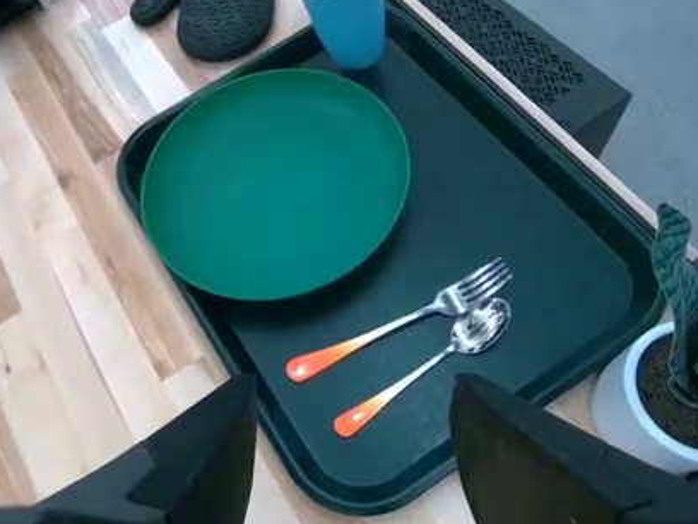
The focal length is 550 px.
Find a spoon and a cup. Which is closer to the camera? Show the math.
Spoon: at (479, 326), depth ≈ 46.5 cm
Cup: at (351, 33), depth ≈ 52.7 cm
Compare the depths: 46.5 < 52.7
Answer: spoon
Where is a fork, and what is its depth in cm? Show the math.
Location: (457, 298)
Edge pixels: (291, 378), (509, 271)
Size in the image = sqrt((509 - 291)^2 + (378 - 271)^2) = 243 px
Real size ≈ 21.3 cm
Distance = focal length * real size / size in the image = 550 * 21.3 / 243 = 48.2 cm
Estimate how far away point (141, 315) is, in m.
0.518
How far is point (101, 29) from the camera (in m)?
0.680
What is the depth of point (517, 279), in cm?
48.0
